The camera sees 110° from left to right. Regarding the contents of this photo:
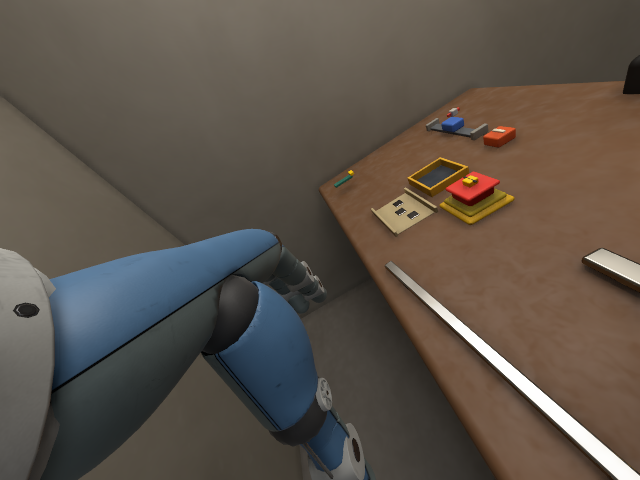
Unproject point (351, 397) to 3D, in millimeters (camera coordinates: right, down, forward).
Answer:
(162, 810, 1167)

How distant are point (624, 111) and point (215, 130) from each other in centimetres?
127.8

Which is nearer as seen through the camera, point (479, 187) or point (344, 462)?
point (344, 462)

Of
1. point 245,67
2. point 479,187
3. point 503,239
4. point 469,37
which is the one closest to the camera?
point 503,239

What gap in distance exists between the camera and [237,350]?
0.338 ft

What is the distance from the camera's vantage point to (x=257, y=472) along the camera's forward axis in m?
0.85

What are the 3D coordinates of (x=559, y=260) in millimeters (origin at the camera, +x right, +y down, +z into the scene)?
(436, 37, 413)

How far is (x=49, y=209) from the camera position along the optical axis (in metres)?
0.72

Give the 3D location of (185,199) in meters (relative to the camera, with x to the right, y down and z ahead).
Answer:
(-0.645, -0.194, 1.088)

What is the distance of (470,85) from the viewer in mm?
1096

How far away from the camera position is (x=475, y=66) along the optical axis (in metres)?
1.06

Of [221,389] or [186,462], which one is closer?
[186,462]

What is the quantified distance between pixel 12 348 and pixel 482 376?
0.48 metres

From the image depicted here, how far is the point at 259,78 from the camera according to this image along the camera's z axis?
35.78 inches

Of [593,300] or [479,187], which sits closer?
[593,300]

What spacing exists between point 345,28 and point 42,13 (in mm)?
990

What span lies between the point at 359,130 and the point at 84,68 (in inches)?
41.66

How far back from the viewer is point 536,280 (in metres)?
0.41

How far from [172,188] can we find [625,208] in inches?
55.44

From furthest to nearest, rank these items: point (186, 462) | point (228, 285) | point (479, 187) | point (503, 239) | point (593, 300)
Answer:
point (186, 462) > point (479, 187) > point (503, 239) > point (593, 300) > point (228, 285)

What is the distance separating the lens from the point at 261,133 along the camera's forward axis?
1.01m

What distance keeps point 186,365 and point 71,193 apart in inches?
44.67

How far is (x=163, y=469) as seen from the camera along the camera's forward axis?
616 millimetres
